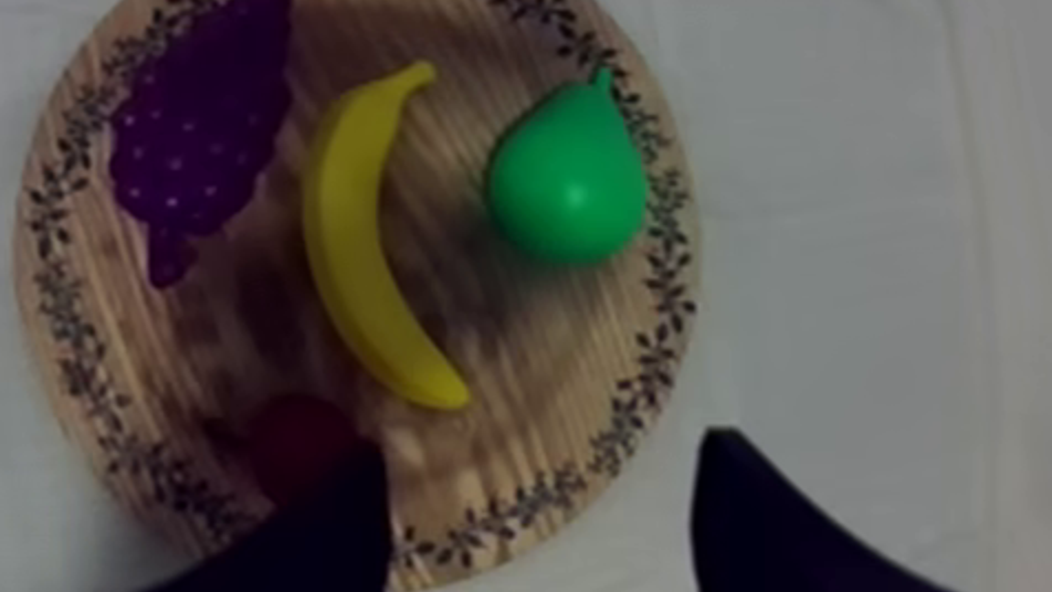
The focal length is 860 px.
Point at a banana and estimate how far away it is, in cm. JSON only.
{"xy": [365, 241], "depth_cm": 32.7}
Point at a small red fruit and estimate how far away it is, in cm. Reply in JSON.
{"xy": [297, 440], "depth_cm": 31.5}
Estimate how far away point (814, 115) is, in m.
0.430
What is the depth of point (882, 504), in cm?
46.1
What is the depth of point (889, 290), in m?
0.452
